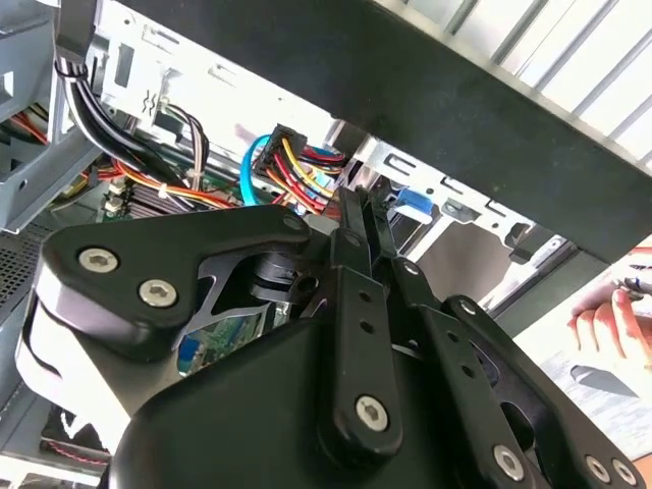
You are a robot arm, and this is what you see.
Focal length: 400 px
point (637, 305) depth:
412 mm
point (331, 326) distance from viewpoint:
82 mm
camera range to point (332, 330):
80 mm
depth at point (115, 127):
204 mm
